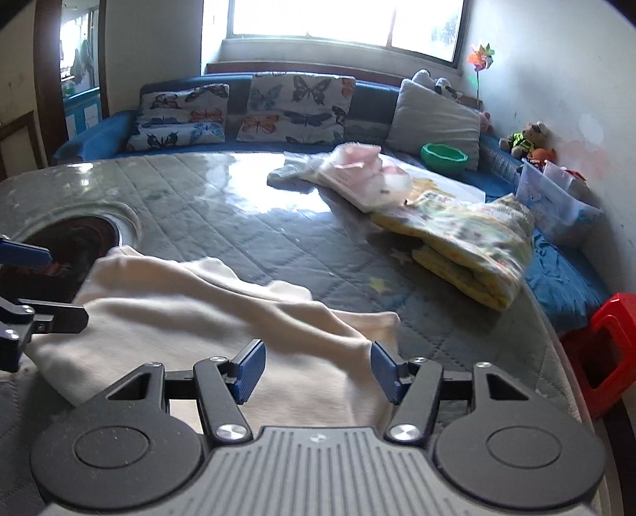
> Which is closer: the plastic box at pixel column 557, row 206, the garment at pixel column 207, row 314? Answer in a sentence.
Between the plastic box at pixel column 557, row 206 and the garment at pixel column 207, row 314, the one that comes first in depth is the garment.
> Let me know the depth of point column 538, row 389. Answer in a sentence.
As far as I can tell, point column 538, row 389 is 7.7 in from the camera.
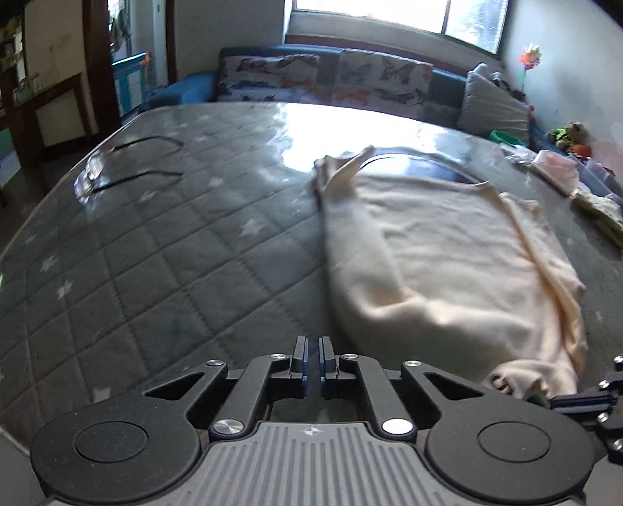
> Which is closer: the cream sweater at pixel column 448, row 249, the grey quilted table cover at pixel column 156, row 253? Answer in a sentence.
Between the cream sweater at pixel column 448, row 249 and the grey quilted table cover at pixel column 156, row 253, the one that comes first in depth is the grey quilted table cover.
> Let me know the depth of point column 210, row 51. Answer in a sentence.
As far as I can tell, point column 210, row 51 is 57.2 in from the camera.
